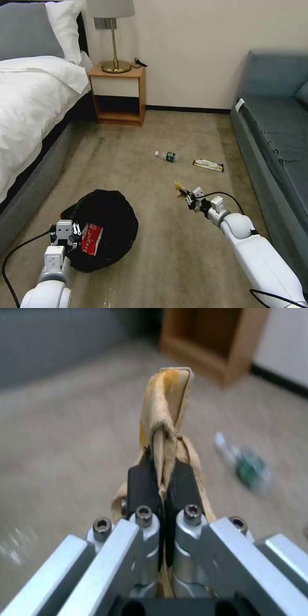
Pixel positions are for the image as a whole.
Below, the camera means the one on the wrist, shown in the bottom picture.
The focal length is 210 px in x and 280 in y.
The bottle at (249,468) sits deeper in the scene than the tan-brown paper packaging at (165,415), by 43 centimetres.
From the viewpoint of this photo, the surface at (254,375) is 117 centimetres away.
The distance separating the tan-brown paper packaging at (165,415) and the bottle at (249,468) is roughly 49 centimetres.
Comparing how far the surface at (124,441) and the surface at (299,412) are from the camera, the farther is the surface at (299,412).
